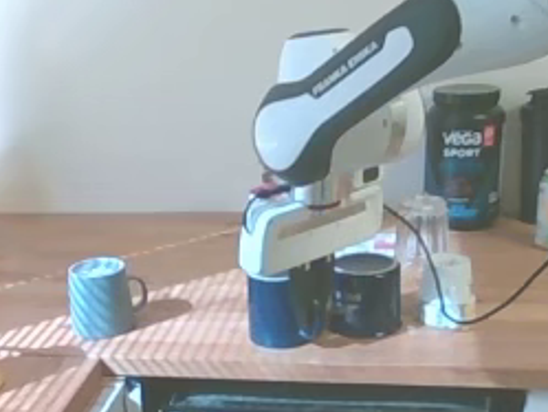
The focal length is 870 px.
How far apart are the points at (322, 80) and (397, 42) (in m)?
0.084
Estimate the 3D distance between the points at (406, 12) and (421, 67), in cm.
4.5
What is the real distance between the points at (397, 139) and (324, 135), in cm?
10.7
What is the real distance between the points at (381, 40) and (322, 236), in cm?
32.4
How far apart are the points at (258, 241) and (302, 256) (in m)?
0.073
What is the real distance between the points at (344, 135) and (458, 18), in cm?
15.1
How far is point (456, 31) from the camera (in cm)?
67.1
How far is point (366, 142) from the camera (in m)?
0.833
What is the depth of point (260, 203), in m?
0.953
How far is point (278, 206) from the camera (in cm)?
96.0
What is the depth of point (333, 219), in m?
1.013
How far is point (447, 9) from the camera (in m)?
0.670
